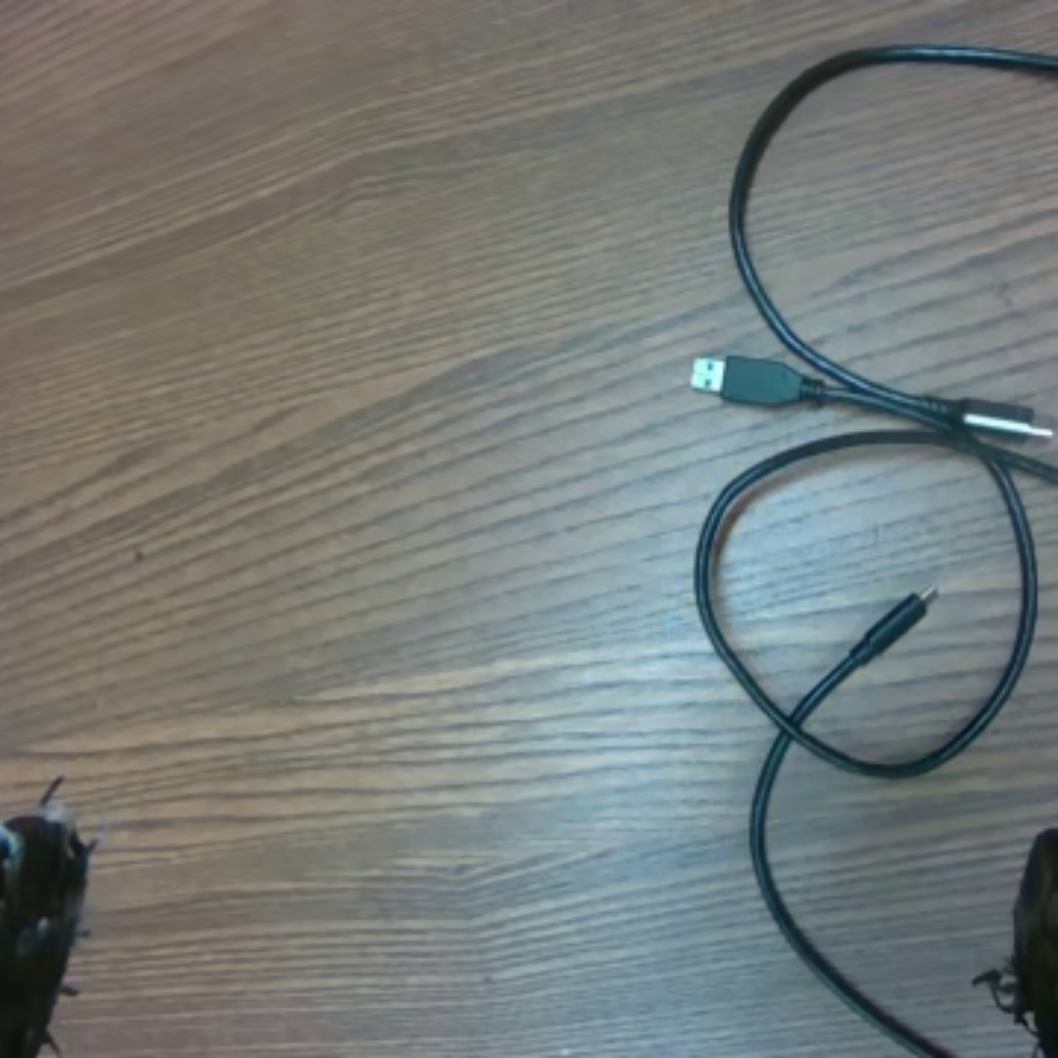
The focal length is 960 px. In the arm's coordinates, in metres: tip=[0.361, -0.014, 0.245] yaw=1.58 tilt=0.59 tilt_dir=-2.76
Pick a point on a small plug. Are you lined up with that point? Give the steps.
Small plug: pixel (903, 612)
Where the gripper would land: (732, 703)
Error right in the picture: about 0.058 m
Error up in the picture: about 0.031 m
Picture right, in the arm's axes = (cos(yaw), sin(yaw)) = (cos(1.58), sin(1.58)) = (-0.009, 1.000)
Picture up, in the arm's axes = (-sin(yaw), cos(yaw)) = (-1.000, -0.009)
Move = error right * picture right + error up * picture up = 0.058 * (-0.009, 1.000) + 0.031 * (-1.000, -0.009) = (-0.032, 0.058) m
Goal = tip + move = (0.361, -0.014) + (-0.032, 0.058) = (0.329, 0.044) m
Distance to move = sqrt((-0.032)^2 + 0.058^2) = 0.066 m
Lined up (within 0.02 m)? 0.066 >= 0.02, so no
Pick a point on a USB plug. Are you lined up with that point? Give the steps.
USB plug: pixel (730, 374)
Where the gripper would land: (732, 703)
Error right in the picture: about 0.001 m
Error up in the picture: about 0.117 m
Picture right, in the arm's axes = (cos(yaw), sin(yaw)) = (cos(1.58), sin(1.58)) = (-0.009, 1.000)
Picture up, in the arm's axes = (-sin(yaw), cos(yaw)) = (-1.000, -0.009)
Move = error right * picture right + error up * picture up = 0.001 * (-0.009, 1.000) + 0.117 * (-1.000, -0.009) = (-0.117, 0.000) m
Goal = tip + move = (0.361, -0.014) + (-0.117, 0.000) = (0.244, -0.014) m
Distance to move = sqrt((-0.117)^2 + 0.000^2) = 0.117 m
Lined up (within 0.02 m)? 0.117 >= 0.02, so no
